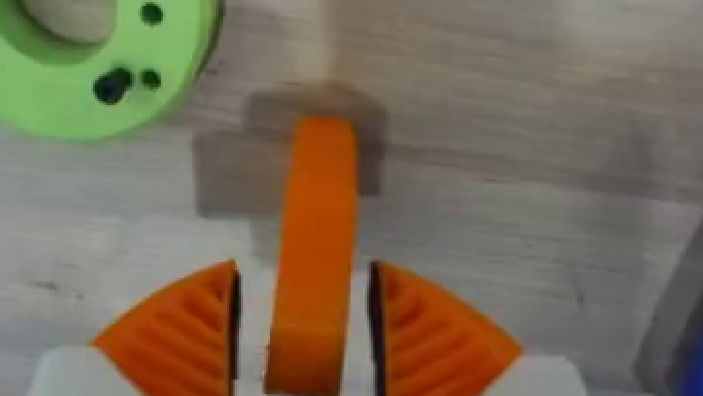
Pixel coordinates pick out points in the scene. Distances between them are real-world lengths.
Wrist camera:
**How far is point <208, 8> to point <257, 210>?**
Straight line: 0.077 metres.

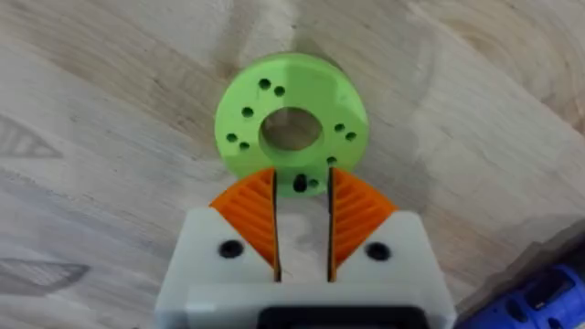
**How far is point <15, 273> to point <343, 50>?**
Straight line: 0.319 metres.

